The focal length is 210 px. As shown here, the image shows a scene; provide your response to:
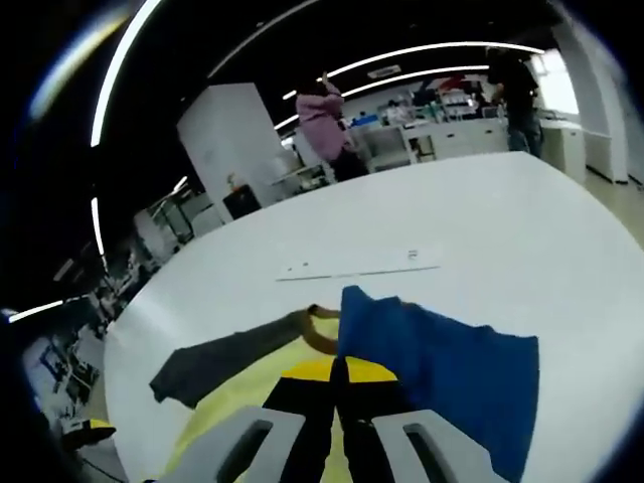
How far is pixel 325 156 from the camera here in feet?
4.90

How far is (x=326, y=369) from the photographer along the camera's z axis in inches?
3.56

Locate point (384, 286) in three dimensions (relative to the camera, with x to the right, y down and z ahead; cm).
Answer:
(6.8, 3.5, 27.9)

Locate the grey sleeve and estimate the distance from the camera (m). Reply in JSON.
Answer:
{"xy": [221, 362], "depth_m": 0.262}

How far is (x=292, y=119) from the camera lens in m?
4.56

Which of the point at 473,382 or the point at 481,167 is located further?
the point at 481,167

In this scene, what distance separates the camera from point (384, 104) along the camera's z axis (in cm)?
458.9

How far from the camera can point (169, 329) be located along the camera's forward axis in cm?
42.0

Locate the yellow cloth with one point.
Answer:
(216, 418)

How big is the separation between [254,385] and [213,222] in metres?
1.75

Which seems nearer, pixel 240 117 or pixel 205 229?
pixel 205 229

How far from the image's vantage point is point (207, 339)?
32.7 cm

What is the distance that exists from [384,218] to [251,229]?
0.61 meters

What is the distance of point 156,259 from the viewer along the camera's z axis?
368.0 centimetres

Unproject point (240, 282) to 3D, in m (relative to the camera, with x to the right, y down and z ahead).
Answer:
(-0.217, 0.052, 0.465)

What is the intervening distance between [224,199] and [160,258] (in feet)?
9.99

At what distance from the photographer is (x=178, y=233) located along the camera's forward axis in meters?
4.11

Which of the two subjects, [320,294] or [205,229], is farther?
[205,229]

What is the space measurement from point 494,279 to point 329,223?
404 millimetres
